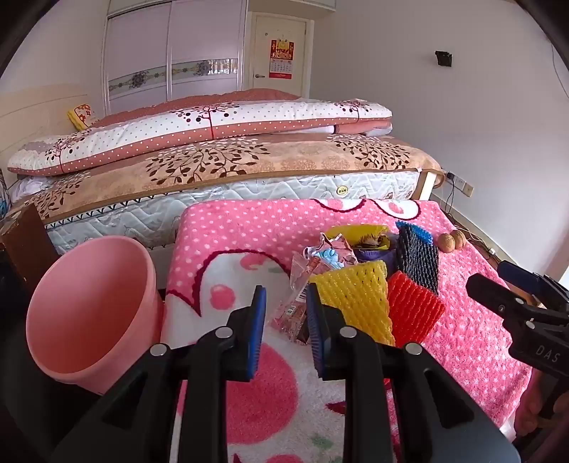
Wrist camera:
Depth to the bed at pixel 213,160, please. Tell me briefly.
54.4 cm.
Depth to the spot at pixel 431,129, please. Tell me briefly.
139.5 cm.
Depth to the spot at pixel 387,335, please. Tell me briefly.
13.2 cm.
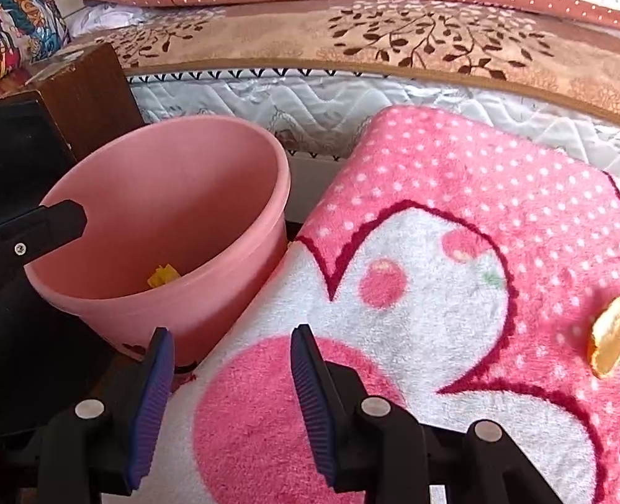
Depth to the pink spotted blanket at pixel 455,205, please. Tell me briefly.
26.2 cm.
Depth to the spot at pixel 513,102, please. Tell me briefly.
45.9 cm.
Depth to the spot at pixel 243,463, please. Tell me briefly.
16.4 cm.
